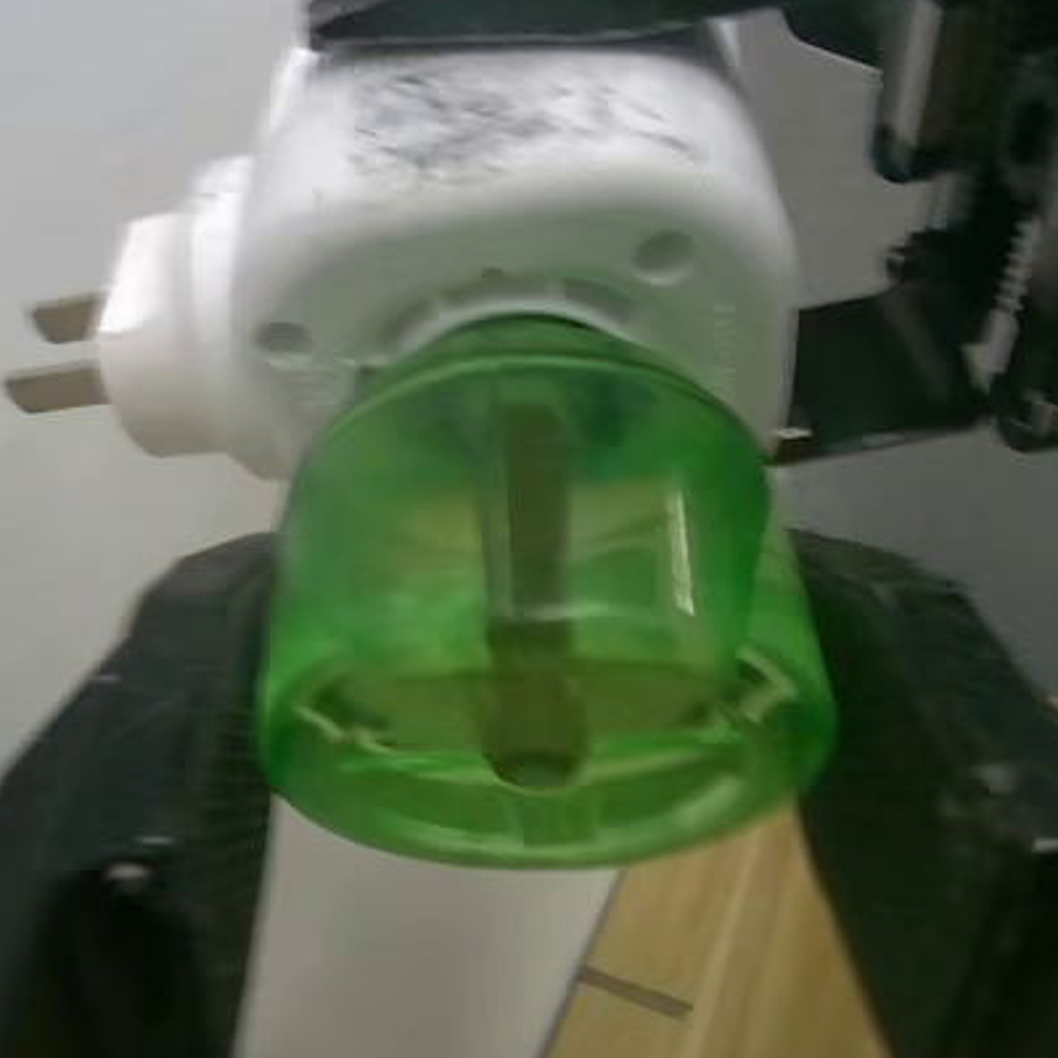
The width of the green bottle near (x=548, y=659) is 4 centimeters.
